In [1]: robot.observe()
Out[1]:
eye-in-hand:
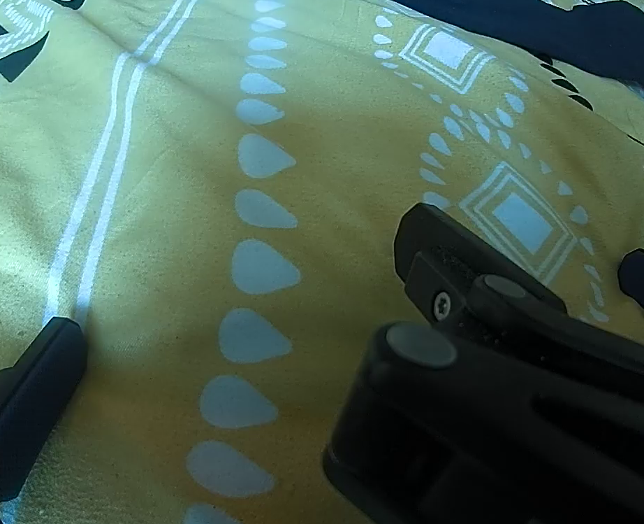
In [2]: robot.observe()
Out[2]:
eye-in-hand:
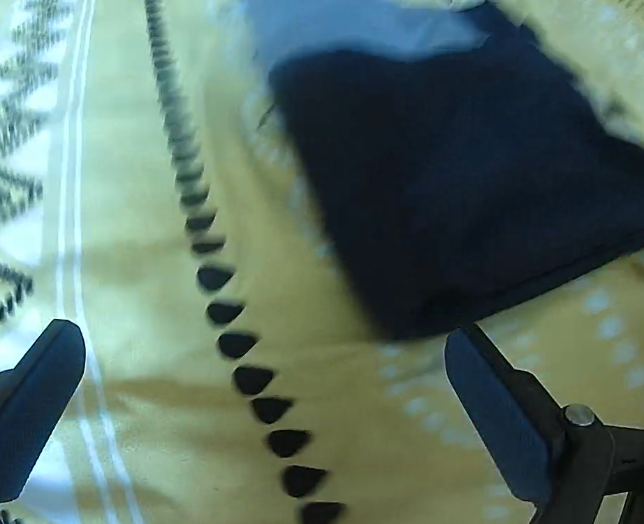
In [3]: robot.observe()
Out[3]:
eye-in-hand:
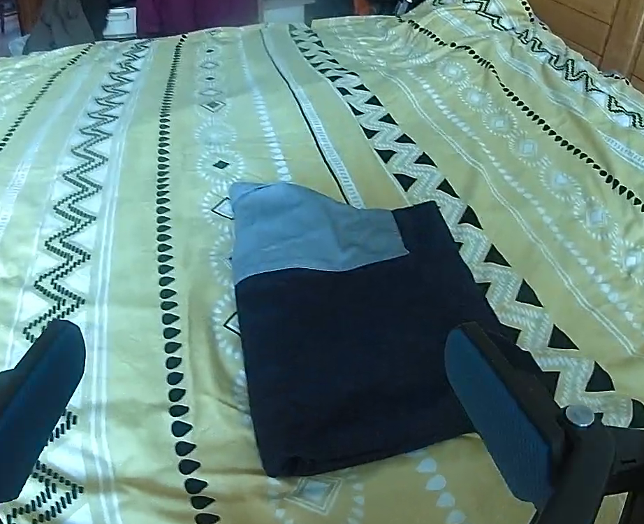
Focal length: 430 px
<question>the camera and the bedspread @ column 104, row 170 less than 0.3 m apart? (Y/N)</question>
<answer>N</answer>
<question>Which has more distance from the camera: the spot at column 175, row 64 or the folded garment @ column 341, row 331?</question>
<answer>Between the spot at column 175, row 64 and the folded garment @ column 341, row 331, the one that lies farther from the camera is the spot at column 175, row 64.</answer>
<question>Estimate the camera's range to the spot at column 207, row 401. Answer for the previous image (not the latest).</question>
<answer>The camera sees the spot at column 207, row 401 at a depth of 0.183 m.</answer>
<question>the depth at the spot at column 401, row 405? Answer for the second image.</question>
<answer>The spot at column 401, row 405 lies at roughly 0.190 m from the camera.</answer>
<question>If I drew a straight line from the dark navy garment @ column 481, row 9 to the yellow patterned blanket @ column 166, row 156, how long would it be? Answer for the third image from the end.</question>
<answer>In the real scene, the dark navy garment @ column 481, row 9 and the yellow patterned blanket @ column 166, row 156 are separated by 0.249 m, point to point.</answer>
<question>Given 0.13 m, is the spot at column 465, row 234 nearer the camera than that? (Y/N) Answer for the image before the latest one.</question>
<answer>N</answer>
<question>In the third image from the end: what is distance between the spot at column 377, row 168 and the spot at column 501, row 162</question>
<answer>Going straight from the spot at column 377, row 168 to the spot at column 501, row 162 covers 0.053 m.</answer>
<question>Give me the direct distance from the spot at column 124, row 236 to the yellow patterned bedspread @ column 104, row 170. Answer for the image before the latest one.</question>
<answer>Straight-line distance, the spot at column 124, row 236 to the yellow patterned bedspread @ column 104, row 170: 0.058 m.</answer>
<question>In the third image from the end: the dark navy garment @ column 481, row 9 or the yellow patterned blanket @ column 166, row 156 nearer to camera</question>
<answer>Between the dark navy garment @ column 481, row 9 and the yellow patterned blanket @ column 166, row 156, the lens is nearest to the yellow patterned blanket.</answer>
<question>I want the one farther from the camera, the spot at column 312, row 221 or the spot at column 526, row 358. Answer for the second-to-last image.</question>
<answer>Measured from the camera, the farther of the spot at column 312, row 221 and the spot at column 526, row 358 is the spot at column 312, row 221.</answer>
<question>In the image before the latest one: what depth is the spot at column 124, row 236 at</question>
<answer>The spot at column 124, row 236 lies at roughly 0.221 m from the camera.</answer>
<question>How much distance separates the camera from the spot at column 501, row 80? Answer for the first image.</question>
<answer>Looking through the camera, the spot at column 501, row 80 is about 0.182 m away.</answer>
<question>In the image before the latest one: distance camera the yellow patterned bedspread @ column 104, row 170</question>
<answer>The yellow patterned bedspread @ column 104, row 170 lies at roughly 0.245 m from the camera.</answer>
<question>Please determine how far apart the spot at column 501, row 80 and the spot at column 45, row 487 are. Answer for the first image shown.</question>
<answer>The straight-line distance between the spot at column 501, row 80 and the spot at column 45, row 487 is 0.233 m.</answer>
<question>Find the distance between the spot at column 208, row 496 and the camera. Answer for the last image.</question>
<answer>The z-distance from the camera to the spot at column 208, row 496 is 0.318 m.</answer>
